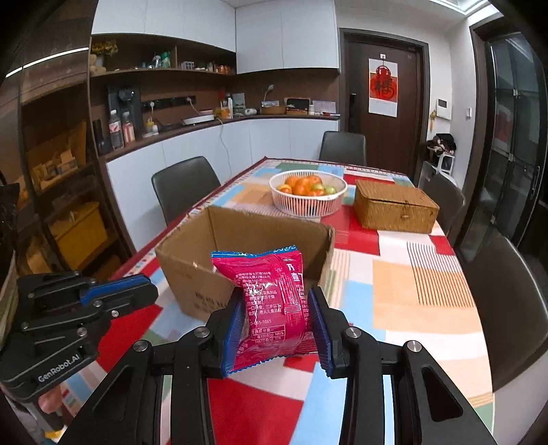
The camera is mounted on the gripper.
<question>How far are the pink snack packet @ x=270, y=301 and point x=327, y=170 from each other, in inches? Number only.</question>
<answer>40.7</answer>
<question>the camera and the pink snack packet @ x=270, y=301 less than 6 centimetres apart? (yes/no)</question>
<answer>no</answer>
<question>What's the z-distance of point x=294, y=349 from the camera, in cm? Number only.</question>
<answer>10.7</answer>
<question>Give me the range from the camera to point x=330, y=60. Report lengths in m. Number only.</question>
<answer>1.348</answer>
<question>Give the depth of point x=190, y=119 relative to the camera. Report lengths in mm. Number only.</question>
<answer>1278</answer>
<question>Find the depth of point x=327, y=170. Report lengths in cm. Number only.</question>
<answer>103.0</answer>
